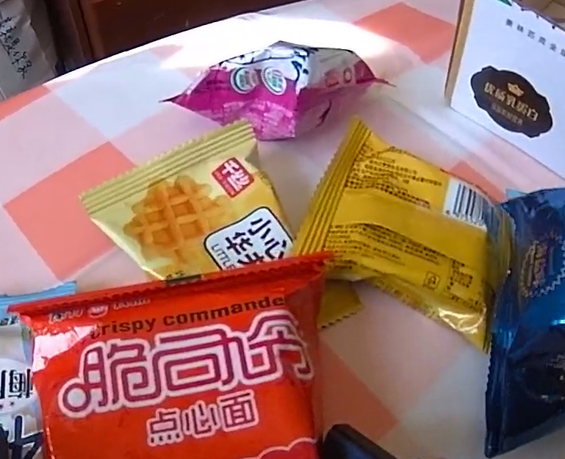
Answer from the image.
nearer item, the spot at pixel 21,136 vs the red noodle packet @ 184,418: the red noodle packet @ 184,418
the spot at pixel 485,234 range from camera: 19 centimetres
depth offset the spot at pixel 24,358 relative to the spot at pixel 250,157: -5 centimetres
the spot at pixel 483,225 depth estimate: 19 centimetres
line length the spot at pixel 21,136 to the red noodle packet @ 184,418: 18 centimetres
